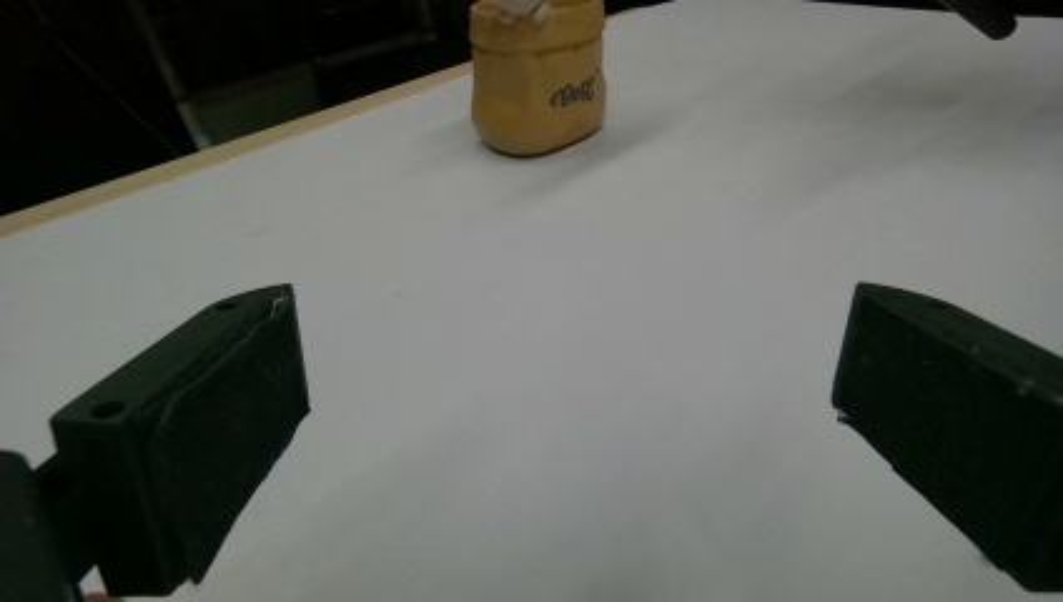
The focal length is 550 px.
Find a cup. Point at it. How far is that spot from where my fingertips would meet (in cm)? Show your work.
Where the fingertips would meet: at (577, 337), depth ≈ 11.4 cm
Cup: at (540, 76), depth ≈ 29.8 cm
Ahead = object depth − fingertip depth = 29.8 − 11.4 = 18.4 cm
Right of the fingertips ≈ -0.5 cm
Down from the fingertips ≈ -13.1 cm
Total distance = √(ahead² + right² + down²) = √(18.4² + (-0.5)² + (-13.1)²) = 22.6 cm
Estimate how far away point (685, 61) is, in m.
0.444
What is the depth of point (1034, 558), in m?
0.064
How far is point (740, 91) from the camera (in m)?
0.381
